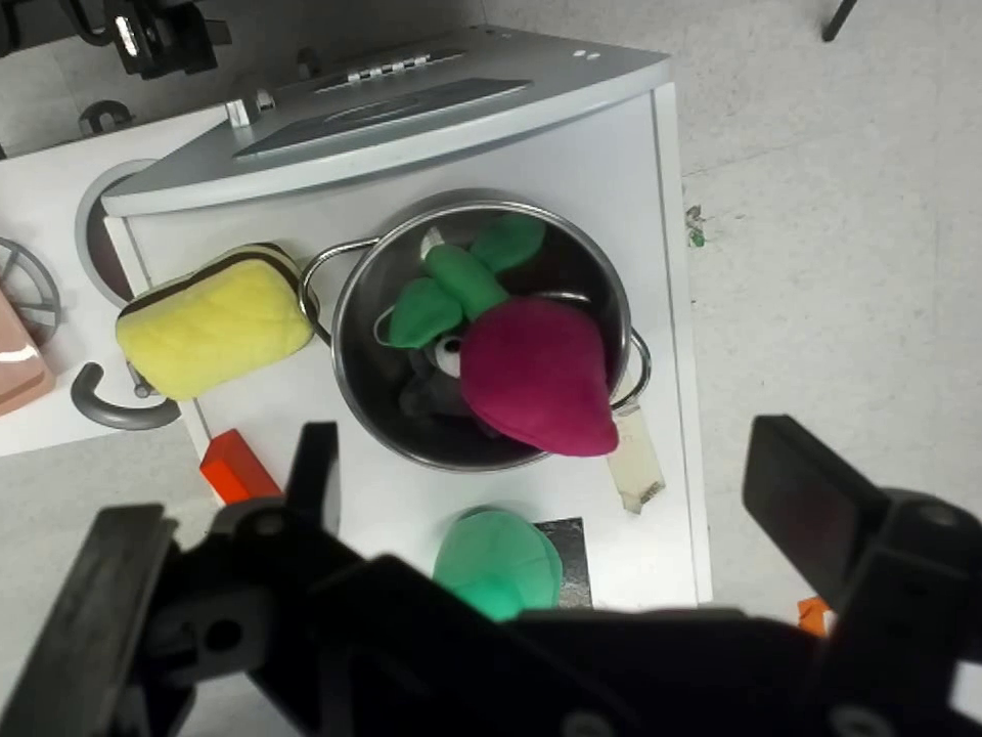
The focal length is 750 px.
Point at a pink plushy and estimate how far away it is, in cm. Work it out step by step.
Pixel: (532, 344)
Endpoints: (539, 298), (539, 447)
Size in pixels = 447 − 298 = 149 px
True size ≈ 6.1 cm
Depth = focal length × true size / size in pixels = 750 × 6.1 / 149 = 30.7 cm
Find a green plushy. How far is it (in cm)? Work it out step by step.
Pixel: (428, 310)
Endpoints: (388, 334), (448, 294)
Size in pixels = √((448 − 388)² + (334 − 294)²) = 72 px
True size ≈ 3.1 cm
Depth = focal length × true size / size in pixels = 750 × 3.1 / 72 = 32.3 cm
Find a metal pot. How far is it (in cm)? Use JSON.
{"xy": [569, 272], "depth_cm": 32.9}
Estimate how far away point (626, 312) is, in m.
0.307
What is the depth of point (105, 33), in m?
0.424
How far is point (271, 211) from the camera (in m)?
0.342
